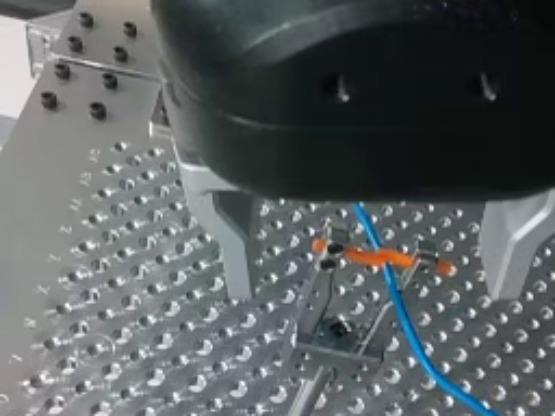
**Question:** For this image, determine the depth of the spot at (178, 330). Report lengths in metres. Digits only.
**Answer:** 0.337

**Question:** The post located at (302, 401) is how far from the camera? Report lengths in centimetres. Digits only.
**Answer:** 23.7

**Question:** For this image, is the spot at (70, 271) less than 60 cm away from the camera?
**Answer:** Yes.

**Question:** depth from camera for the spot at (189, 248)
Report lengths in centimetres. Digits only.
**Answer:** 37.3

